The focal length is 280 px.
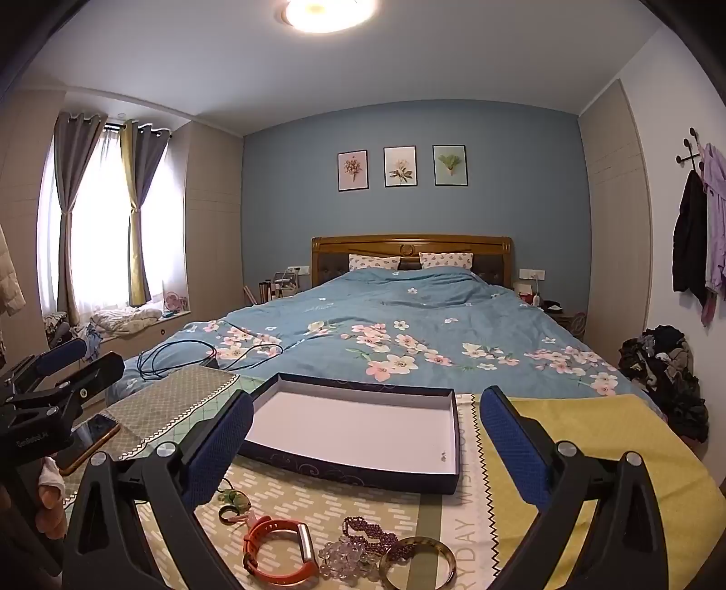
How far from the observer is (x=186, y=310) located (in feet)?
7.349

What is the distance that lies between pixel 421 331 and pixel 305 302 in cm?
76.1

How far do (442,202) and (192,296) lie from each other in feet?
8.003

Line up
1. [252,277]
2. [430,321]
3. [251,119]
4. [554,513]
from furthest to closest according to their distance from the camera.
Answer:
1. [252,277]
2. [251,119]
3. [430,321]
4. [554,513]

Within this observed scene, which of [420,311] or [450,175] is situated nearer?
[420,311]

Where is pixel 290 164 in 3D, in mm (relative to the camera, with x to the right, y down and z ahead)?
(-782, -1561, 2542)

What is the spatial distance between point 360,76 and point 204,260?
2204 mm

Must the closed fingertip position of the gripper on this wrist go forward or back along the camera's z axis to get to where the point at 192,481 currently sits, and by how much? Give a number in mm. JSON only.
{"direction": "back", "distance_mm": 73}

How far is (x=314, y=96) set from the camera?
1.962 meters

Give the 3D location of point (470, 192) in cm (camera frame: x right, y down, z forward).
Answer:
(92.3, -106.4, 216.1)

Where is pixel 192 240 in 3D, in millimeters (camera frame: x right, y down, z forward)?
(-1629, -694, 2199)

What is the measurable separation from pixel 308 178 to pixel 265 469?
276.4cm

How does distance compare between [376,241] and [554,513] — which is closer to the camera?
[554,513]

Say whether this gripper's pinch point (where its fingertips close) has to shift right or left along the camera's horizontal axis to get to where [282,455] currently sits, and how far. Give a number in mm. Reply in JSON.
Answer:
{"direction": "left", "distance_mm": 92}

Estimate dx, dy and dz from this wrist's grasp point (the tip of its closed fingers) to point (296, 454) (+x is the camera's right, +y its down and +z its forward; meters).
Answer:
(-0.073, 0.113, 0.135)

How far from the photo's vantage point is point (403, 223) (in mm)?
2384

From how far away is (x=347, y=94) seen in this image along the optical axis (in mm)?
1964

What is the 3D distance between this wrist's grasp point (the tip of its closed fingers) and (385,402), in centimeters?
31.1

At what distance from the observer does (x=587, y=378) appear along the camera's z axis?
0.584 meters

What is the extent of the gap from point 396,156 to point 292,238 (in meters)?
1.308

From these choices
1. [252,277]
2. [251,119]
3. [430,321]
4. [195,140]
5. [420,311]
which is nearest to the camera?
[430,321]

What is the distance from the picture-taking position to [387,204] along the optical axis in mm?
2384

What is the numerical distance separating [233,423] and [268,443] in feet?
0.924

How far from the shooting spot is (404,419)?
0.379m

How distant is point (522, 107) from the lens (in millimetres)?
1796

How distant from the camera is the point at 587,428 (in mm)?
285

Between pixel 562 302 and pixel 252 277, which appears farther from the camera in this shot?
pixel 252 277
